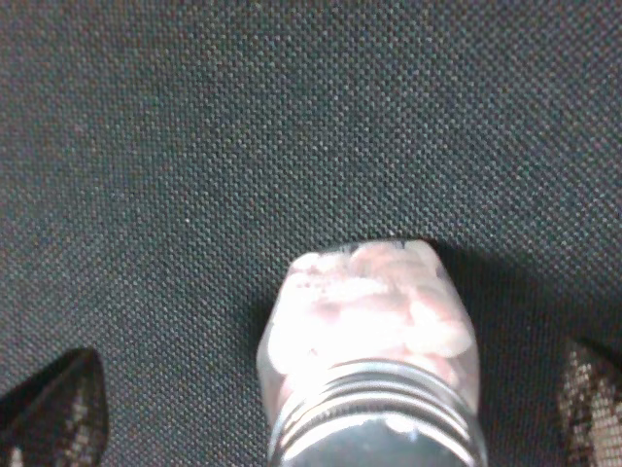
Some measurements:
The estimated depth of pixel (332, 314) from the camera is 4.4 in.
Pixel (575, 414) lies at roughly 4.3 in from the camera.
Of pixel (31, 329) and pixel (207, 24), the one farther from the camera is pixel (31, 329).
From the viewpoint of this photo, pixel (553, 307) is 6.4 in away.
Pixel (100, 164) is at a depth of 6.3 in.
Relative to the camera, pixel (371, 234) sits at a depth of 6.3 in.
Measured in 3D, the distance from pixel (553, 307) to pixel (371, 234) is 2.1 in.
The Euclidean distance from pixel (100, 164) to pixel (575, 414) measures 5.0 in.
